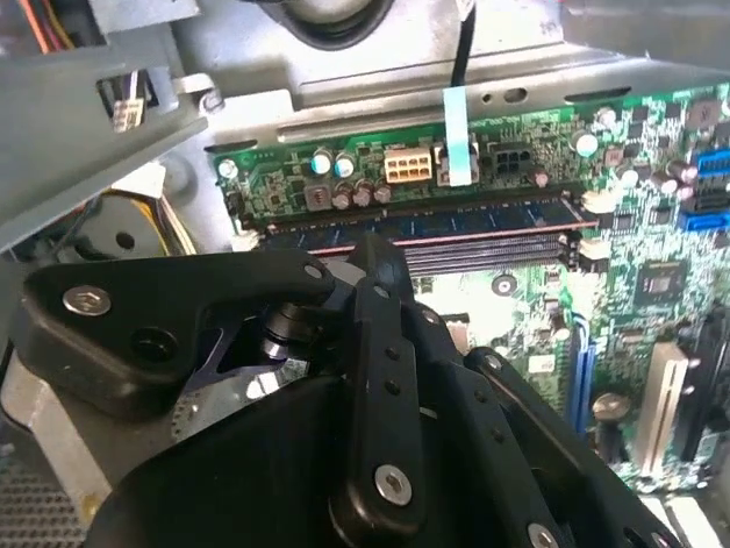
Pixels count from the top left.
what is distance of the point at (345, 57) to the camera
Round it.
19cm
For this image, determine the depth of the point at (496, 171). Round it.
19cm
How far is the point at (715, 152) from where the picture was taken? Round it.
18cm
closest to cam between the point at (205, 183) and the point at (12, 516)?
the point at (12, 516)
